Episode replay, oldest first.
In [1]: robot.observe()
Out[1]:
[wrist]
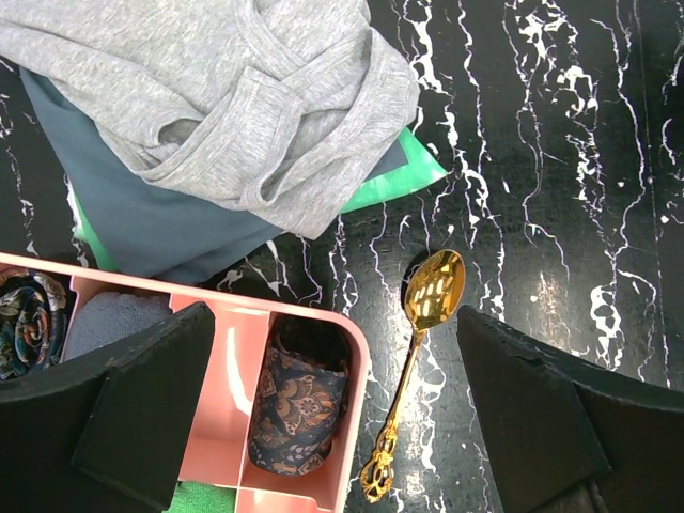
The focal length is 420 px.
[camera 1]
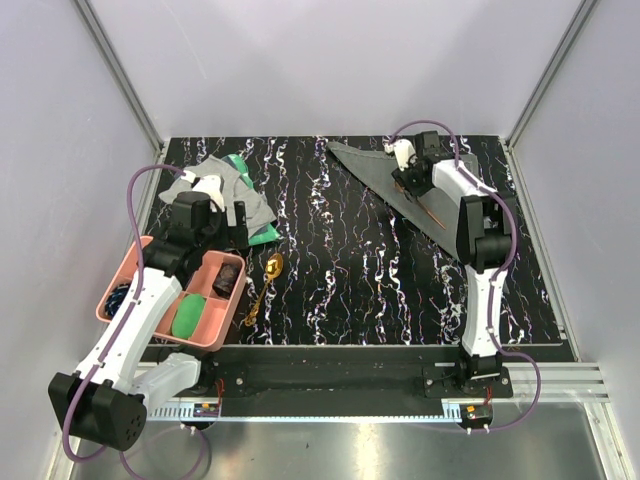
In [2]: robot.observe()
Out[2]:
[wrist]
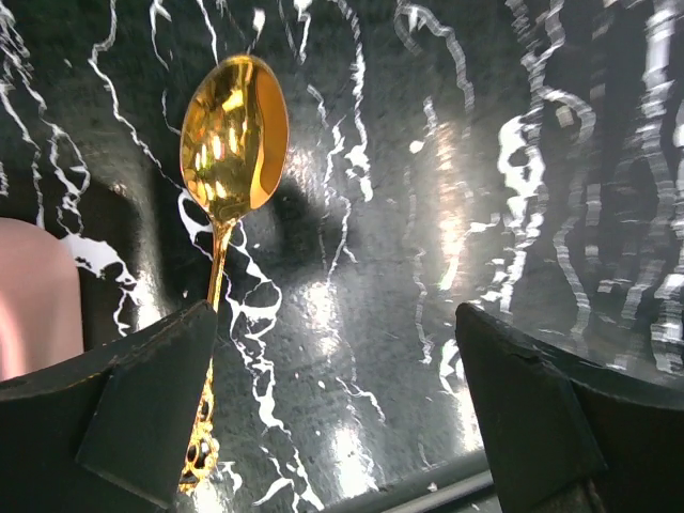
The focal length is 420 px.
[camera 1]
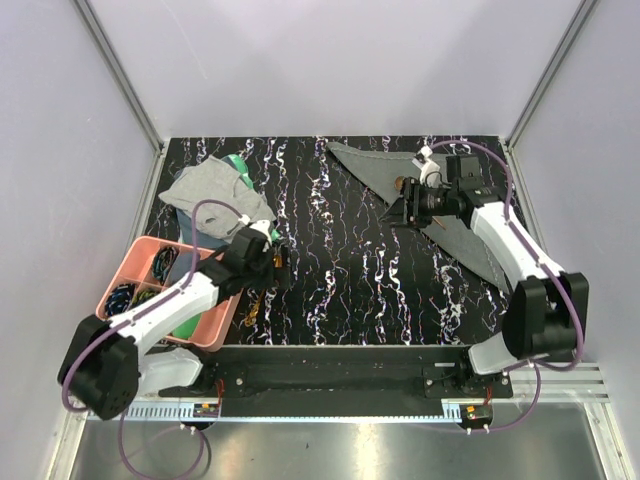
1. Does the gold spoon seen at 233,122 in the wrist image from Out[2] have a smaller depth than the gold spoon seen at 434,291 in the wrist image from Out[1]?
yes
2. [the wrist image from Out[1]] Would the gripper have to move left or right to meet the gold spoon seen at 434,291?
right
